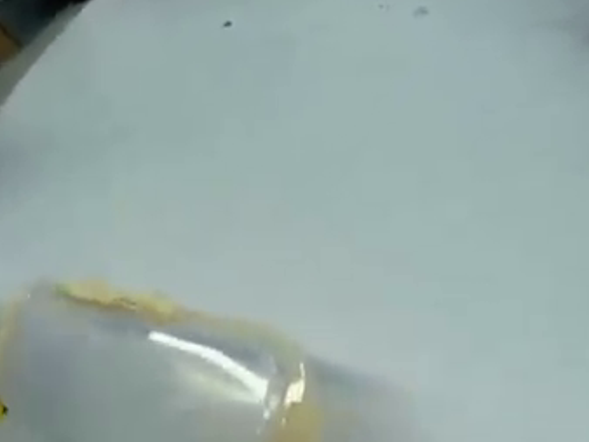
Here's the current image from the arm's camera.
[request] Quick one: depth of the spot at pixel (x=108, y=112), in millimetres?
[reply] 360mm
[request] Need depth of the spot at pixel (x=391, y=225) from the camera. Report lengths in millimetres.
[reply] 215mm
[request] Which would the camera see as farther away: the spot at pixel (x=75, y=72) or the spot at pixel (x=196, y=181)?
[reply] the spot at pixel (x=75, y=72)
